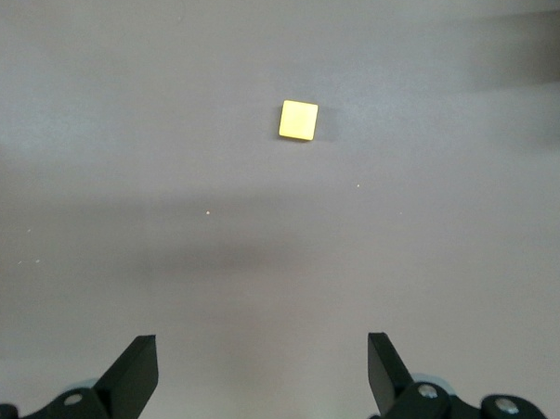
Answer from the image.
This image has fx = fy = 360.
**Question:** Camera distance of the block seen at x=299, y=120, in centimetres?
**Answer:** 52.6 cm.

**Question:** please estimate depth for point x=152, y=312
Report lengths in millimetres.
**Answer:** 628 mm.

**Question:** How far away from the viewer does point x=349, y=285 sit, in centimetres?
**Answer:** 59.6 cm.

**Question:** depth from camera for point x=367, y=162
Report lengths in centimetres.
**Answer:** 55.8 cm.

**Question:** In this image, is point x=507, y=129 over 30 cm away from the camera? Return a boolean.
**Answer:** True

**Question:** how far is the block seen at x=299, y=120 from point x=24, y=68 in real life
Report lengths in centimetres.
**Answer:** 43.9 cm.

